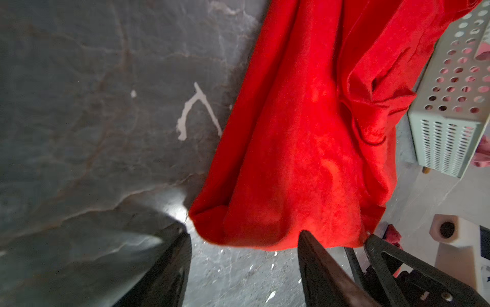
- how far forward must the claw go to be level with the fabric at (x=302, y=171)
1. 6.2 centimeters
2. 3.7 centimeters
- 2. 3.7 centimeters
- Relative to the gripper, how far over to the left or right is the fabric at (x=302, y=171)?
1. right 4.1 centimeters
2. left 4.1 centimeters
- 1. right 4.1 centimeters
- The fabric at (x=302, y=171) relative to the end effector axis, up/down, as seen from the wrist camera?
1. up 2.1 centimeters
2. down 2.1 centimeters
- 1. up 2.1 centimeters
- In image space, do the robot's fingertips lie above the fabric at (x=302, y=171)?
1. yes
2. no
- 2. no
